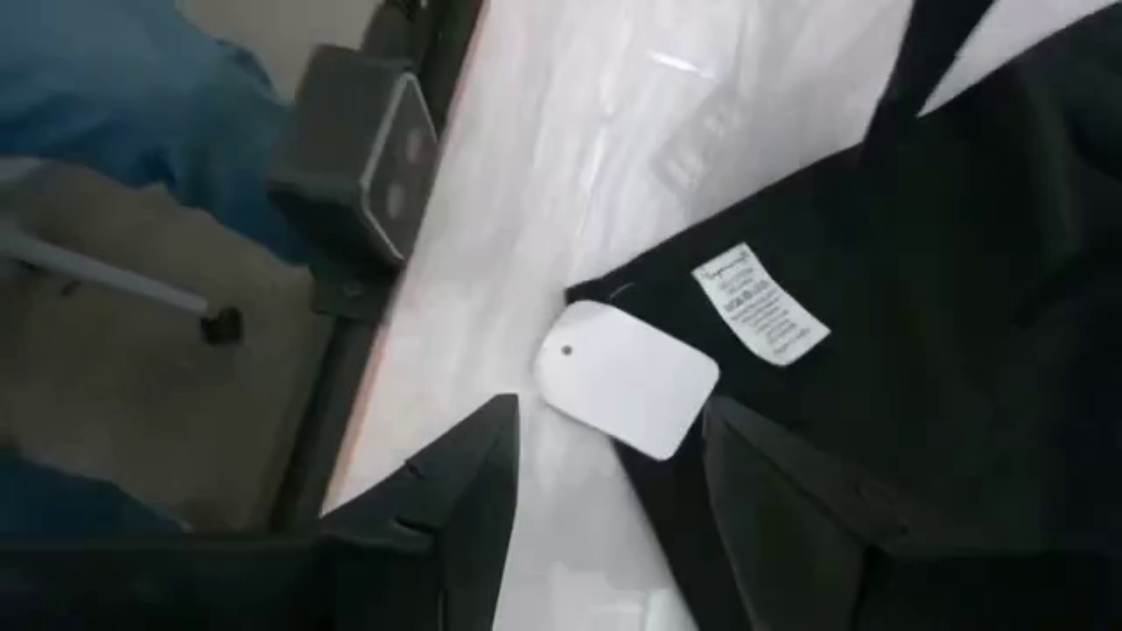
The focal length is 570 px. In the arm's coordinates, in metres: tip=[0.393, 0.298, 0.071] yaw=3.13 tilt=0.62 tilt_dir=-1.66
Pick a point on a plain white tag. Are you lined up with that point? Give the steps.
Plain white tag: pixel (623, 375)
Where the gripper would land if lowered vertically: (584, 435)
Gap right in the image ≈ 0.013 m
Gap up in the image ≈ 0.019 m
Image right, in the arm's axes = (cos(yaw), sin(yaw)) = (cos(3.13), sin(3.13)) = (-1.000, 0.012)
Image up, in the arm's axes = (-sin(yaw), cos(yaw)) = (-0.012, -1.000)
Move = gap right × image right + gap up × image up = 0.013 × (-1.000, 0.012) + 0.019 × (-0.012, -1.000) = (-0.013, -0.019) m
Goal = tip + move = (0.393, 0.298) + (-0.013, -0.019) = (0.380, 0.279) m
Length of the move = √((-0.013)² + (-0.019)²) = 0.023 m
Lined up (within 0.02 m)? 0.023 ≥ 0.02, so no
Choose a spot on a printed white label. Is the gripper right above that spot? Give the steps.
Printed white label: pixel (763, 304)
Where the gripper would land if lowered vertically: (584, 435)
Gap right in the image ≈ 0.063 m
Gap up in the image ≈ 0.046 m
Image right, in the arm's axes = (cos(yaw), sin(yaw)) = (cos(3.13), sin(3.13)) = (-1.000, 0.012)
Image up, in the arm's axes = (-sin(yaw), cos(yaw)) = (-0.012, -1.000)
Move = gap right × image right + gap up × image up = 0.063 × (-1.000, 0.012) + 0.046 × (-0.012, -1.000) = (-0.064, -0.045) m
Goal = tip + move = (0.393, 0.298) + (-0.064, -0.045) = (0.329, 0.253) m
Length of the move = √((-0.064)² + (-0.045)²) = 0.078 m
Lined up (within 0.02 m)? 0.078 ≥ 0.02, so no
